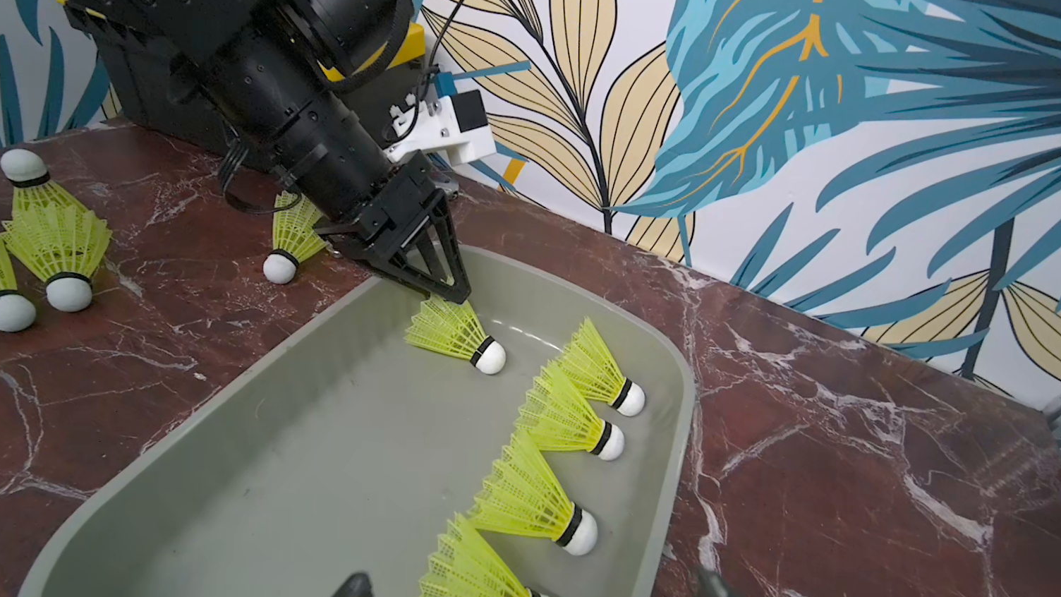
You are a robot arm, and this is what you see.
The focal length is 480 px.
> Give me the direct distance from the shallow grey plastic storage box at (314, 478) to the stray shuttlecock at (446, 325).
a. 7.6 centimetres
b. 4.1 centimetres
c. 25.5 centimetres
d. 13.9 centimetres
d.
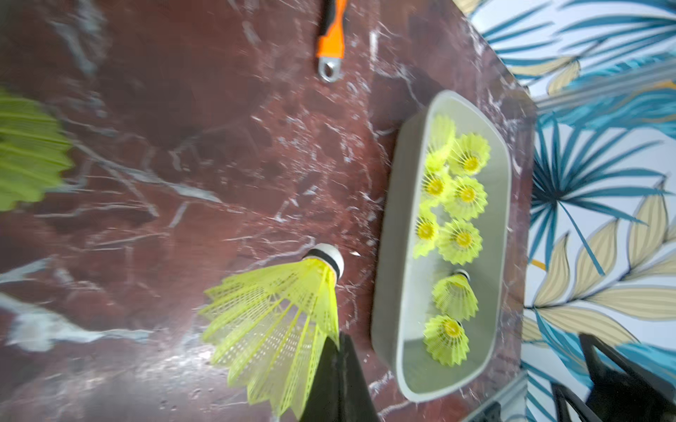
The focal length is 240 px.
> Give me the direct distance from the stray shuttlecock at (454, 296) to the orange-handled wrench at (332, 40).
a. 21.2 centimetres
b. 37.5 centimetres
b.
